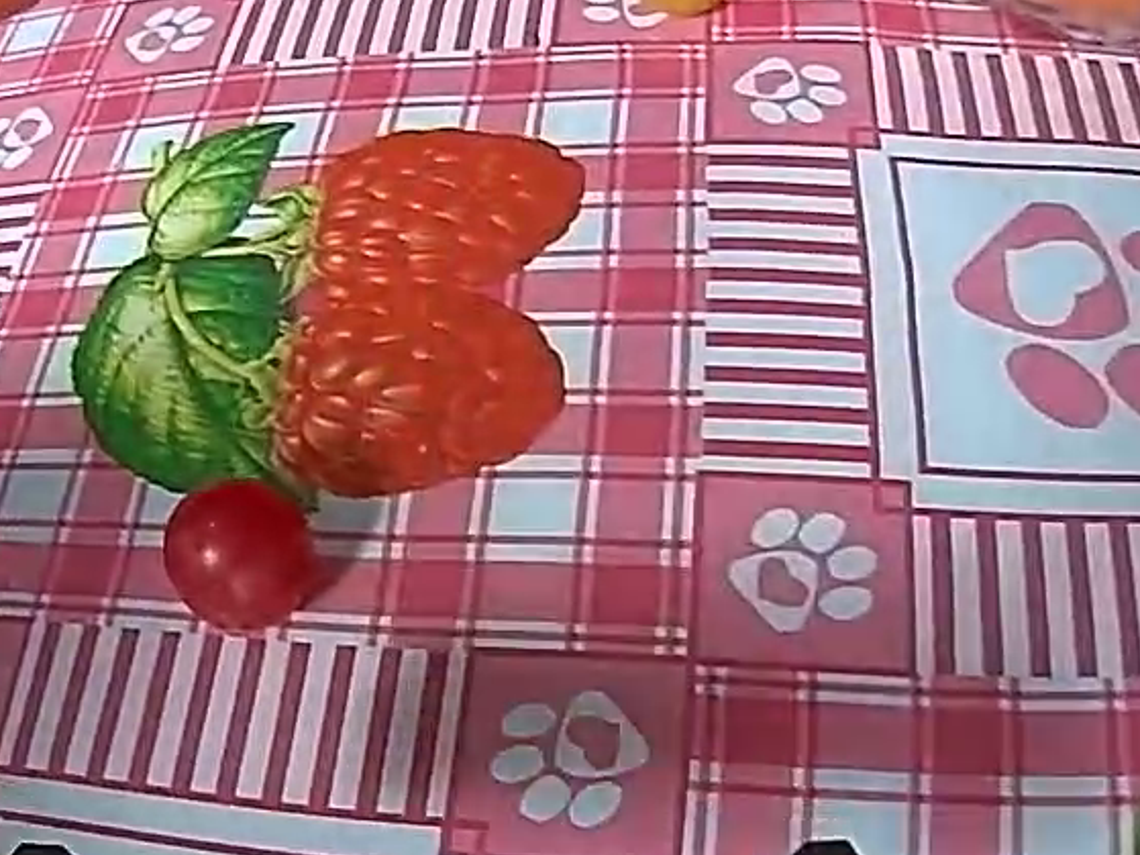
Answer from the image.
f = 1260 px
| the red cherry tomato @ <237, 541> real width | 2.0 centimeters |
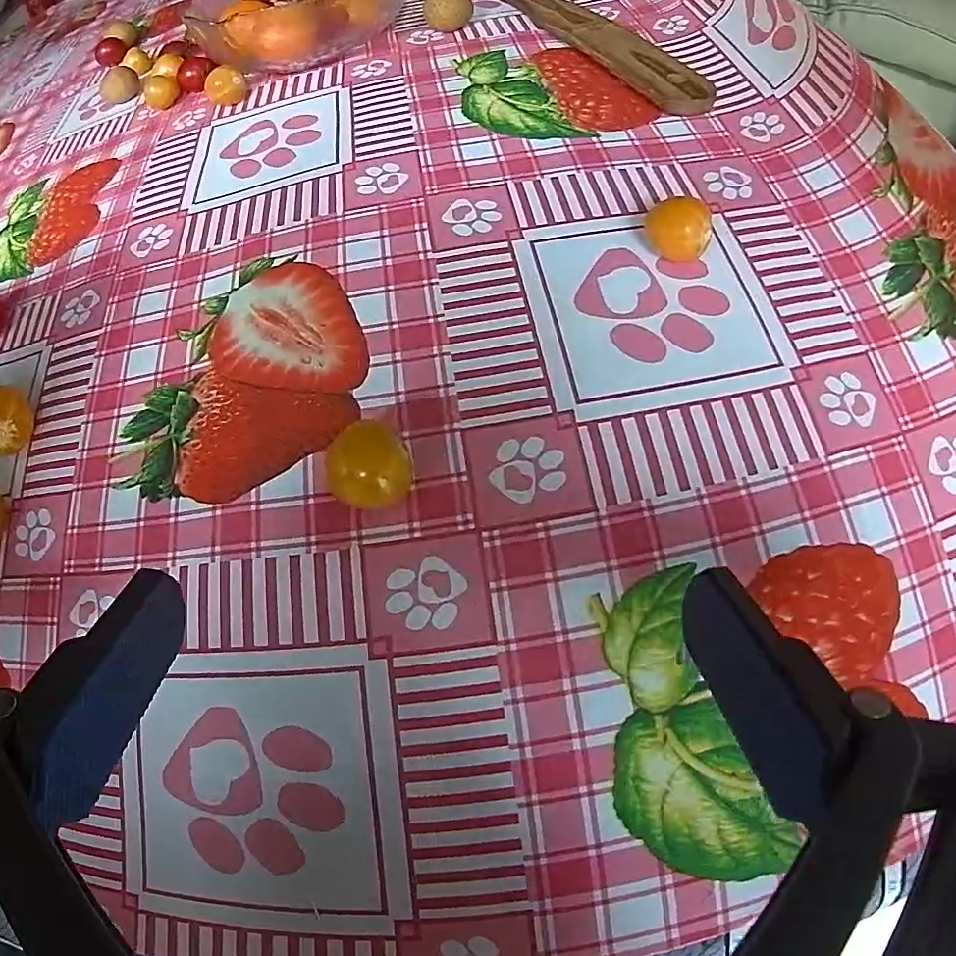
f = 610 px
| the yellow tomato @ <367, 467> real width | 2.1 centimeters |
